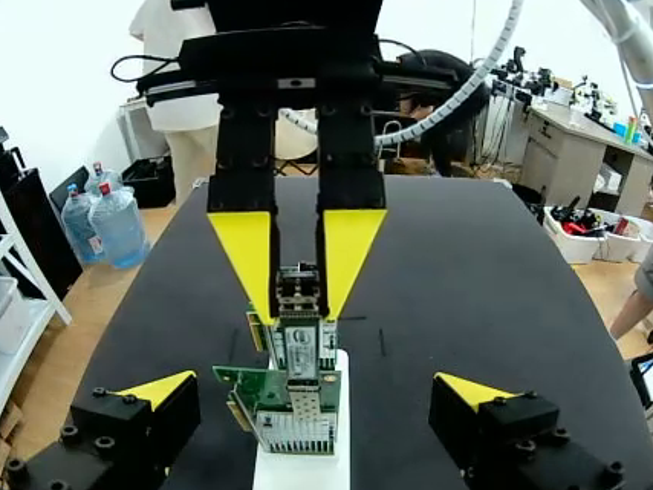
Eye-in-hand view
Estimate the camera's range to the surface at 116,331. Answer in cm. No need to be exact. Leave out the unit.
34
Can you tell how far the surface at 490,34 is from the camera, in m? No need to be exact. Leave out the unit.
2.18
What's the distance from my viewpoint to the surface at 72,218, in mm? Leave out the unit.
1440
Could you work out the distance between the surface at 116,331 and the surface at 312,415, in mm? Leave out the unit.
317
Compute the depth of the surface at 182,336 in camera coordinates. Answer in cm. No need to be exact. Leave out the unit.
34
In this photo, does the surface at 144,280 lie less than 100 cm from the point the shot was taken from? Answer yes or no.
yes
